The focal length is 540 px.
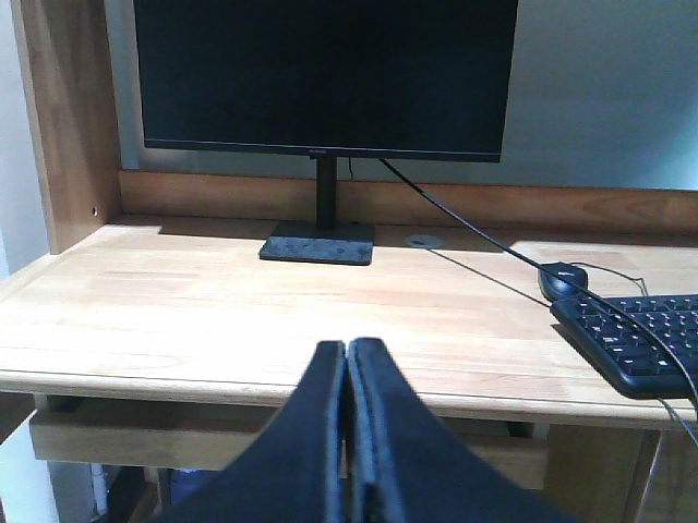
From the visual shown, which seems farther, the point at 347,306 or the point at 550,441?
the point at 347,306

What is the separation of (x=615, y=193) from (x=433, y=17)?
476 millimetres

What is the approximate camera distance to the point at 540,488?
552mm

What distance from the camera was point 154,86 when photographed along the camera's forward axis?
79.4 centimetres

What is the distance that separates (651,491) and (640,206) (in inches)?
22.35

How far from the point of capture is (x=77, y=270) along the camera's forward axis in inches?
29.84

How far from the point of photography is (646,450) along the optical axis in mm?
550

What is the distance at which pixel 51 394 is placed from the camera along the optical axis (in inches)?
22.42

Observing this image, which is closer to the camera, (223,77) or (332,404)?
(332,404)

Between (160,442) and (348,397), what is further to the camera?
(160,442)

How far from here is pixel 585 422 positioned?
0.51 m

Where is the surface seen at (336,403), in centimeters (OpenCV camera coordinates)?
(-0.2, 2.6, 8.8)

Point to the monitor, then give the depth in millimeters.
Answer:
[326,71], 781 millimeters

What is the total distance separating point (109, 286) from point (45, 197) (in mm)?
185

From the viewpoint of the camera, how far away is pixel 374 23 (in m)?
0.76

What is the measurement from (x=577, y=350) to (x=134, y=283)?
0.56 metres

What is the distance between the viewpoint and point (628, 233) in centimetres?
98.4

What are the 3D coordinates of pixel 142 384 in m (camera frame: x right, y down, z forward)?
(-0.202, 0.136, 0.525)
